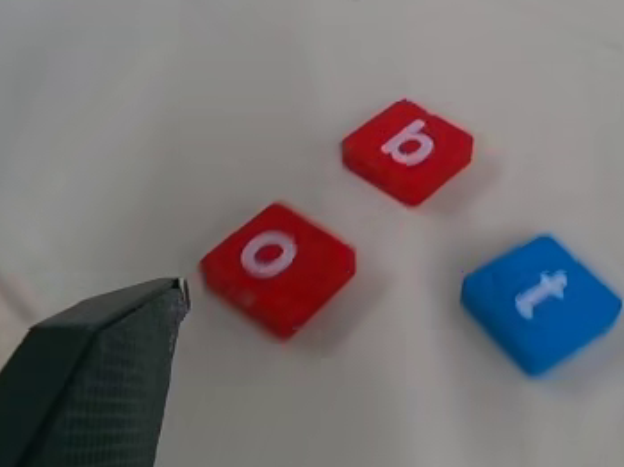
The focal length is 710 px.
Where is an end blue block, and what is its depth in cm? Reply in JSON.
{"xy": [535, 298], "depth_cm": 18.3}
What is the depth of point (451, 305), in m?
0.194
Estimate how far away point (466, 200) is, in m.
0.219
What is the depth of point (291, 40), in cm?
27.8
